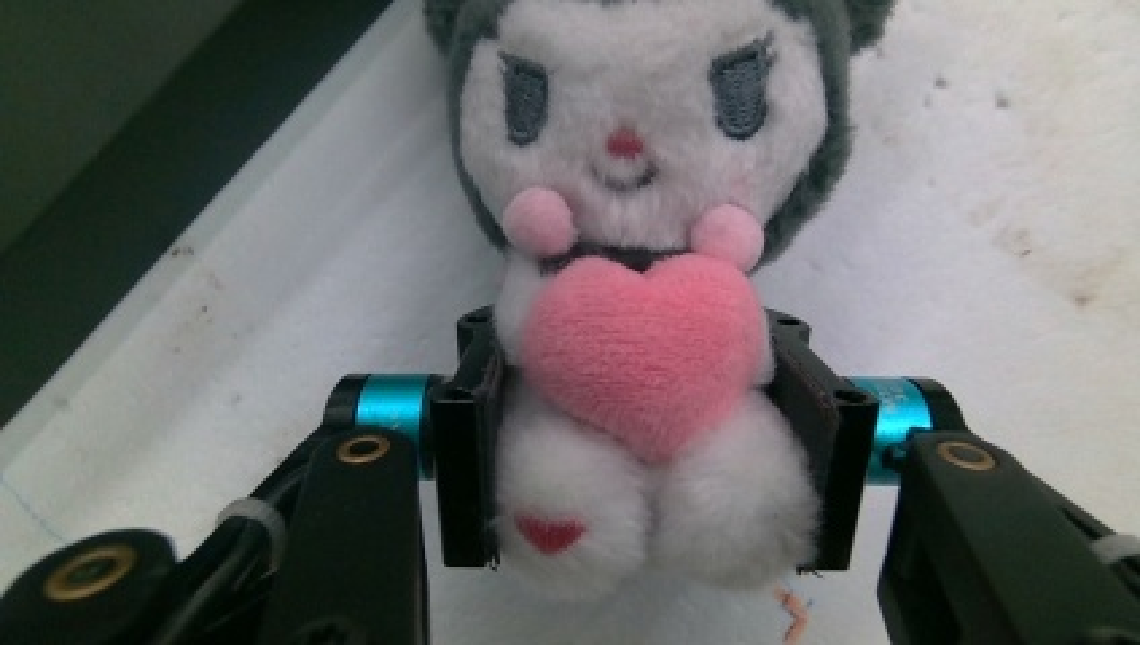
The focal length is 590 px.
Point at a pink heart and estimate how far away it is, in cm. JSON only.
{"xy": [643, 356], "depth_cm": 5.6}
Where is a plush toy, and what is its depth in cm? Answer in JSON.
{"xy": [652, 111], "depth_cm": 6.2}
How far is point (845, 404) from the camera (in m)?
0.066
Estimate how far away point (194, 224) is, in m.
0.128
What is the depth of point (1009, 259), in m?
0.123
